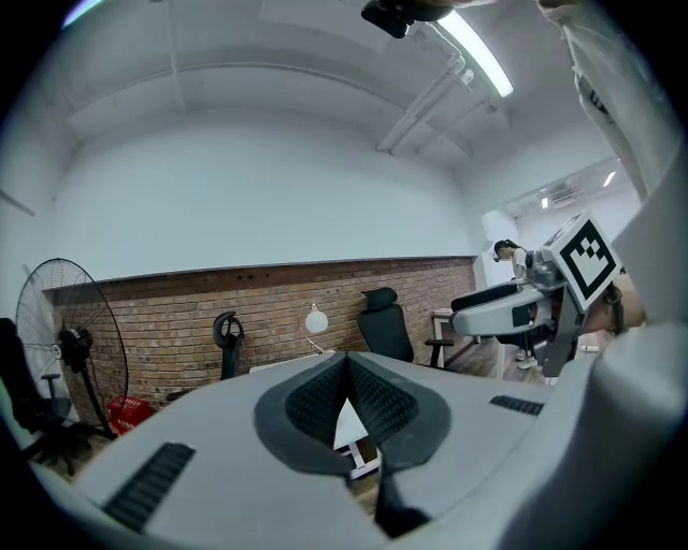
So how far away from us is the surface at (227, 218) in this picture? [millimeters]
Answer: 896 millimeters
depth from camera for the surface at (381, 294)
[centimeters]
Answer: 125.5 centimeters
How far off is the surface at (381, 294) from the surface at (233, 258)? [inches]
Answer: 42.3 inches
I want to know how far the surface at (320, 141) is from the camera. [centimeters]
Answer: 128.5 centimeters
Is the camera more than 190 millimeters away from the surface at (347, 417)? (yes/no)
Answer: yes
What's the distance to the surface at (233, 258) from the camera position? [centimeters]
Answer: 89.0 centimeters
